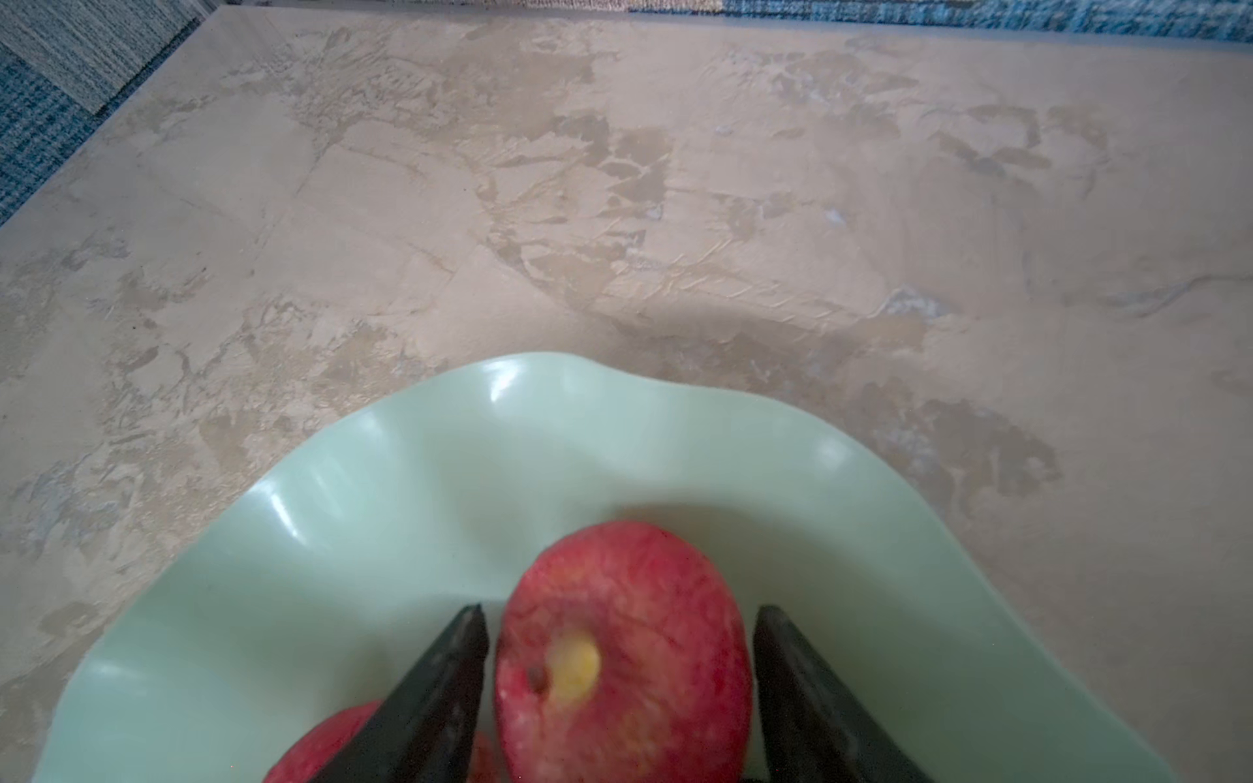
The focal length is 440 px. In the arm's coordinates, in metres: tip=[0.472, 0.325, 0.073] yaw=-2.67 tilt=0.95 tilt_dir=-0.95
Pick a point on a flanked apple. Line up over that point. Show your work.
Flanked apple: pixel (620, 651)
Going straight down, the gripper lands at: (614, 638)
Error right in the picture ≈ 0.005 m
Error up in the picture ≈ -0.001 m
Picture right, in the arm's axes = (cos(yaw), sin(yaw)) = (cos(-2.67), sin(-2.67)) = (-0.891, -0.454)
Picture up, in the arm's axes = (-sin(yaw), cos(yaw)) = (0.454, -0.891)
Move = error right · picture right + error up · picture up = 0.005 · (-0.891, -0.454) + (-0.001) · (0.454, -0.891) = (-0.005, -0.001) m
Goal = tip + move = (0.472, 0.325) + (-0.005, -0.001) = (0.467, 0.324) m
Length of the move = √((-0.005)² + (-0.001)²) = 0.005 m
Lined up already (within 0.02 m)? 0.005 < 0.02, so yes
